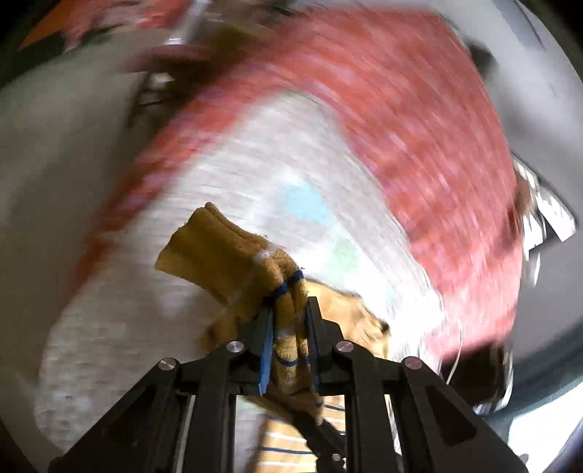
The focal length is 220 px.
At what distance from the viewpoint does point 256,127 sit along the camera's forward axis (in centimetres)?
28.0

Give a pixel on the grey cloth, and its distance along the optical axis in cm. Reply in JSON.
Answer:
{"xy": [226, 175], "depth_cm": 29.5}

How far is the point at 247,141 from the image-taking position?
0.289 meters

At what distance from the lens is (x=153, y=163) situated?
9.37 inches

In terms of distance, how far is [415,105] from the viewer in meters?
0.288

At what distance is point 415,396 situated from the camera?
48 mm

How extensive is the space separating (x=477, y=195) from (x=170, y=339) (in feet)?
2.006

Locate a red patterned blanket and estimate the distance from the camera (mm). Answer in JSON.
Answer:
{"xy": [419, 109], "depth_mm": 292}

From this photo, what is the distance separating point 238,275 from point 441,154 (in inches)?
16.98

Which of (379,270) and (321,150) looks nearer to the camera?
(321,150)

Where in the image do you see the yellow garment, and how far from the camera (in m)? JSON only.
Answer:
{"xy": [233, 258], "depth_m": 0.114}

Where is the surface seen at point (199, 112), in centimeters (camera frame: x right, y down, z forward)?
(-11.4, -16.8, 23.2)

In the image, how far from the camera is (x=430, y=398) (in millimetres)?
49

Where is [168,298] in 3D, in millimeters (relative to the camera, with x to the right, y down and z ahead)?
(-129, 58, 209)

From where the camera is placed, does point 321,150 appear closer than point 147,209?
No

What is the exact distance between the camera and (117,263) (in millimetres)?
185

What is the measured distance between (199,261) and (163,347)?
0.430 ft

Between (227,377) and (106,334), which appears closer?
(227,377)

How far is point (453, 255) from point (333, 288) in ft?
1.053

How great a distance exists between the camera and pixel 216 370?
0.064 m
